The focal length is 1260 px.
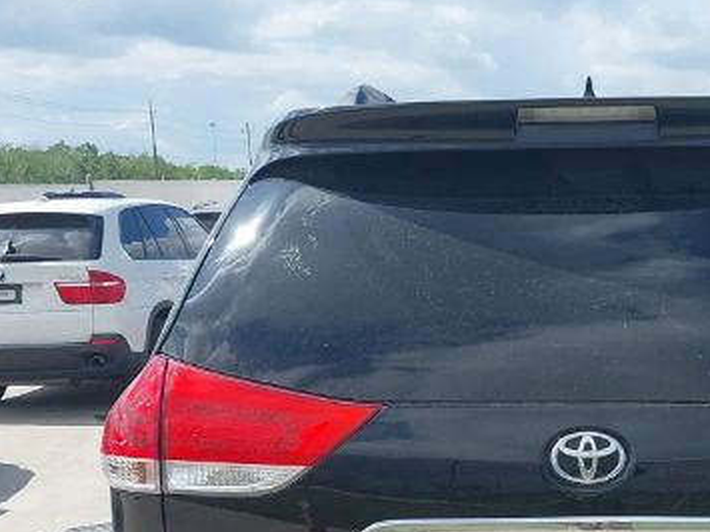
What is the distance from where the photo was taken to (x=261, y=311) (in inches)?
102

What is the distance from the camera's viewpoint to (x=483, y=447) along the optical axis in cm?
235

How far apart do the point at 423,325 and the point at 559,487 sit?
1.38 ft

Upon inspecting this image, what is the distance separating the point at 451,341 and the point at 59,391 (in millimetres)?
11378

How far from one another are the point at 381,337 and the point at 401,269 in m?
0.16

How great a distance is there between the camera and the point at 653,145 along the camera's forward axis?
8.55 feet

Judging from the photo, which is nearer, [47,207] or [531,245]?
[531,245]

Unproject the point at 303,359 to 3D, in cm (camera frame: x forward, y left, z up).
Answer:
(250, 10, -18)

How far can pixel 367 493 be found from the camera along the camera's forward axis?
239cm

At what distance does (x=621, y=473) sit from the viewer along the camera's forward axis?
89.6 inches

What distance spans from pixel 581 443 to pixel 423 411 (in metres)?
0.31

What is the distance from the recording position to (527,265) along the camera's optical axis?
251 centimetres

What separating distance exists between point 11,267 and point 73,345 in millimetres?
818

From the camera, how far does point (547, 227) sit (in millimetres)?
2556

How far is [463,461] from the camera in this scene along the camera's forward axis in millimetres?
2353

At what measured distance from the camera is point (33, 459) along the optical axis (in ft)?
31.0

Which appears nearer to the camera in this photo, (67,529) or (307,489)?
(307,489)

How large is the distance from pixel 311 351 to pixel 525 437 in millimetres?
462

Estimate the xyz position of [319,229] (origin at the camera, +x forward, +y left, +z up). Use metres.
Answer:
(2.68, 0.07, 0.07)

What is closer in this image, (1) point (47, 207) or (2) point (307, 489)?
(2) point (307, 489)

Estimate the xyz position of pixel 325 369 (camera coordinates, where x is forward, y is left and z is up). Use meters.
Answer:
(2.48, 0.06, -0.20)

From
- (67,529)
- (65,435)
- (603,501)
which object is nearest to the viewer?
(603,501)

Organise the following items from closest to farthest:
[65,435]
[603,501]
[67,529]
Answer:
[603,501] → [67,529] → [65,435]
